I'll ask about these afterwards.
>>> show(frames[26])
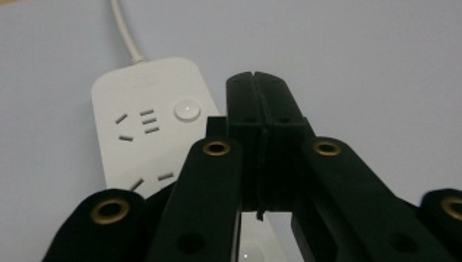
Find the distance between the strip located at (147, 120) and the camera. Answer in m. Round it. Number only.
0.18
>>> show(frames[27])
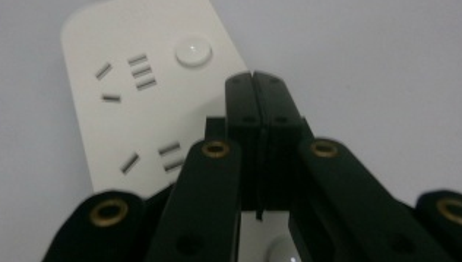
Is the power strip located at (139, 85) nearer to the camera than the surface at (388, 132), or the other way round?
power strip located at (139, 85)
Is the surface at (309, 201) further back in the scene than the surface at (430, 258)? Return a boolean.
True
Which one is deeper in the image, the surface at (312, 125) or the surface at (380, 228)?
surface at (312, 125)
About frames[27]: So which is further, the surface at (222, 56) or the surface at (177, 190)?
surface at (222, 56)
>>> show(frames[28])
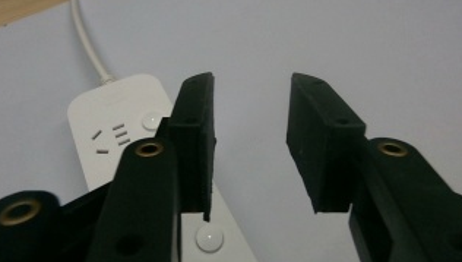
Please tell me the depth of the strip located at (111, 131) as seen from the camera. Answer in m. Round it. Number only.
0.20
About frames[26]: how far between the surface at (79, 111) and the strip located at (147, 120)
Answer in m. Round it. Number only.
0.07
